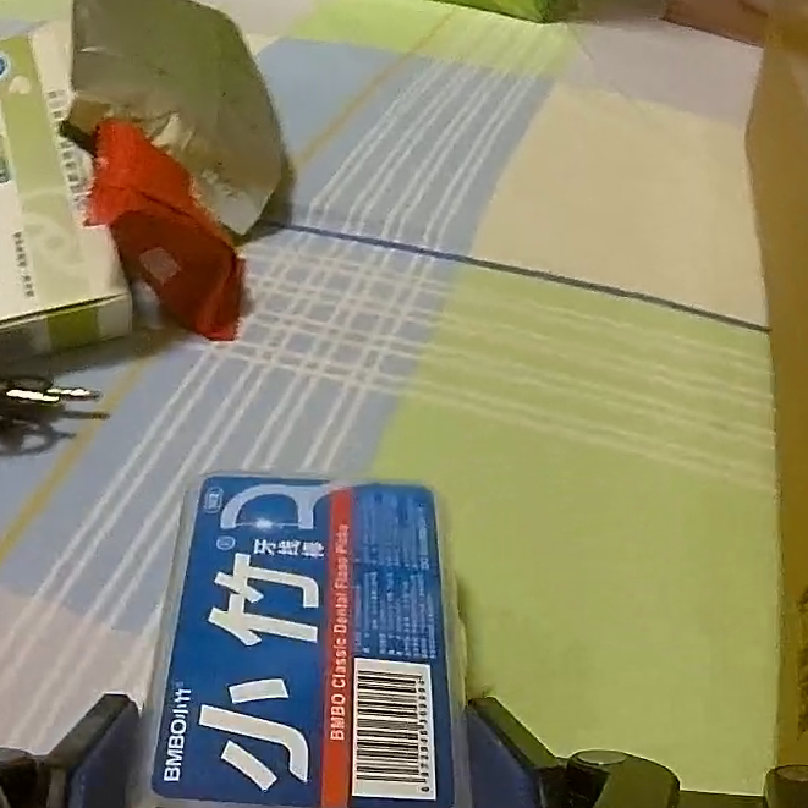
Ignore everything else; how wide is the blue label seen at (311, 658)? 4.0 centimetres
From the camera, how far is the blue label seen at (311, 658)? 13.1 centimetres
